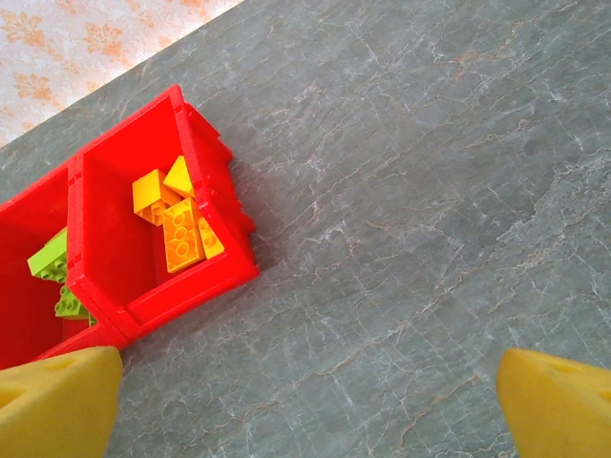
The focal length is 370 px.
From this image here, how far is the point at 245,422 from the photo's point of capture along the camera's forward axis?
263mm

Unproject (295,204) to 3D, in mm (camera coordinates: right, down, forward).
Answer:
(-12, -18, 320)

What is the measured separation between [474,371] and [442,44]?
268 mm

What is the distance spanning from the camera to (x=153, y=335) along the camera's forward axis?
0.326 meters

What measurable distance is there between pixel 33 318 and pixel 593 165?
473 mm

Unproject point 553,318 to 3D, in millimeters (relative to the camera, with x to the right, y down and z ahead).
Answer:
(141, 54, 214)

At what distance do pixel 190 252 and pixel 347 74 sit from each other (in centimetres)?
22.0

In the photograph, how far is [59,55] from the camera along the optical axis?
53.0 centimetres

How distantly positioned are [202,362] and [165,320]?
4.5 centimetres

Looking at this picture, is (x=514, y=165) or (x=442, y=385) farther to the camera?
(x=514, y=165)

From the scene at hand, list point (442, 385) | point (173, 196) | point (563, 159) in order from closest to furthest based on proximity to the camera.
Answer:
point (442, 385)
point (563, 159)
point (173, 196)

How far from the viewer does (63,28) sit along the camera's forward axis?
1.645 feet

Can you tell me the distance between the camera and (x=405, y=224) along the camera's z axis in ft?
0.896

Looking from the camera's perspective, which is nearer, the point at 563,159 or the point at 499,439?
the point at 499,439

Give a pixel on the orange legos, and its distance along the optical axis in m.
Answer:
(177, 229), 0.331 m

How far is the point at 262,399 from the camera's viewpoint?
10.42 inches

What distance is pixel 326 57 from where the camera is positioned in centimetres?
37.8

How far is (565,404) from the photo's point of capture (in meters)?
0.071
